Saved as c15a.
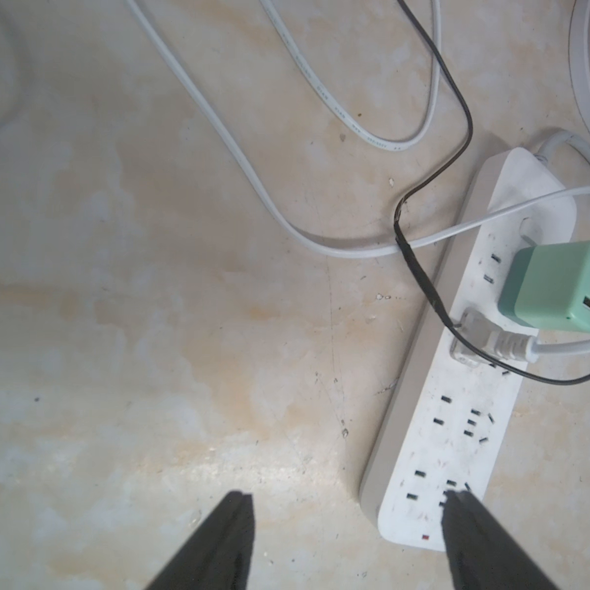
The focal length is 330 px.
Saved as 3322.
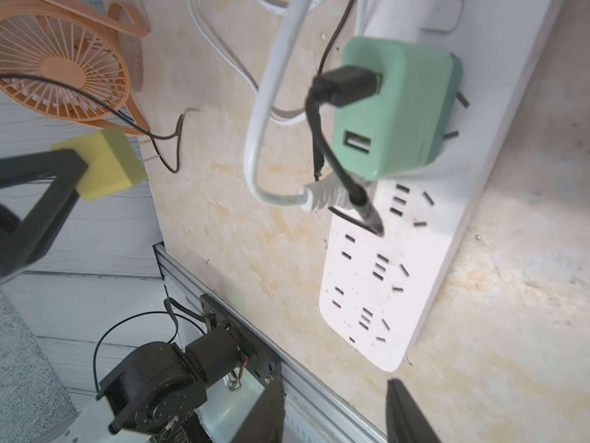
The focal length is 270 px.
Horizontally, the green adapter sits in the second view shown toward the right.
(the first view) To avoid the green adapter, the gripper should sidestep left.
